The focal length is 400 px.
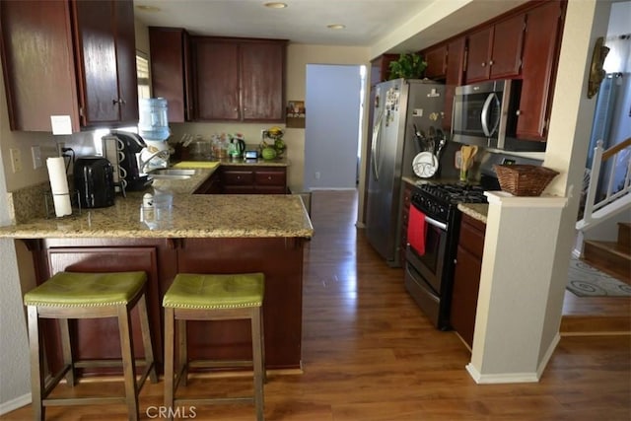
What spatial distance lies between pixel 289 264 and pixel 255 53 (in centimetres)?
336

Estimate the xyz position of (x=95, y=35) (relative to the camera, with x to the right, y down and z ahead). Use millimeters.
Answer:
(-1106, -876, 2027)

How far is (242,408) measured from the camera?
6.72 feet

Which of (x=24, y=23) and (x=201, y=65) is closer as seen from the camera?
(x=24, y=23)

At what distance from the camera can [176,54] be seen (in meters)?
4.39

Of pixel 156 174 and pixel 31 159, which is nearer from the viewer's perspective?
pixel 31 159

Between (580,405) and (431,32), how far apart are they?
2.76 meters

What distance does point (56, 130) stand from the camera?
1893mm

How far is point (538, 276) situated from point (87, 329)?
8.08 feet

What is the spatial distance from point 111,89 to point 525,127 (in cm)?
244

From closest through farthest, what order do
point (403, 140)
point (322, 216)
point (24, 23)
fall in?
point (24, 23), point (403, 140), point (322, 216)

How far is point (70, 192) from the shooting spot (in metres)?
2.21

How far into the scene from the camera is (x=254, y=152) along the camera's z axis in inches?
196

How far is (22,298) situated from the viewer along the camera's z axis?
77.8 inches

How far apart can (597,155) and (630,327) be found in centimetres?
164

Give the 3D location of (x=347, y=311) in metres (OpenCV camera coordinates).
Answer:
(0.24, 0.77, 3.08)

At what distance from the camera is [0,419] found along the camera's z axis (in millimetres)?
1919

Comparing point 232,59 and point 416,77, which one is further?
point 232,59

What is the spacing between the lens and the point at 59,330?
211 cm

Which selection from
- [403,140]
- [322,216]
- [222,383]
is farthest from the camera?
[322,216]

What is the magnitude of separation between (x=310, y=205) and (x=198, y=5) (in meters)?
2.58

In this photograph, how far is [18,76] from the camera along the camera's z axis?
6.06 ft

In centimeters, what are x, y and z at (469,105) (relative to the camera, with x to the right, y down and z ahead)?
(117, -80, 305)
